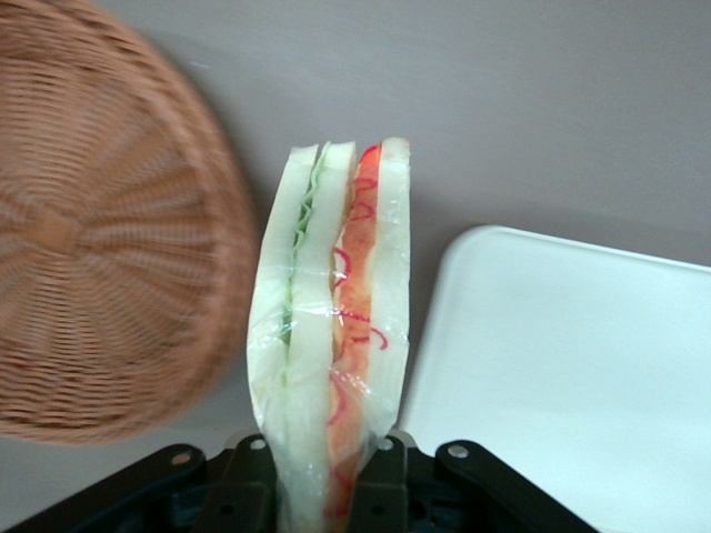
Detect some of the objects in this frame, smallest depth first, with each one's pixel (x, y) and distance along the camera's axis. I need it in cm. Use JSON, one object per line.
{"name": "brown wicker basket", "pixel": [128, 240], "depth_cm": 29.8}
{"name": "white tray", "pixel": [586, 369], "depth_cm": 32.9}

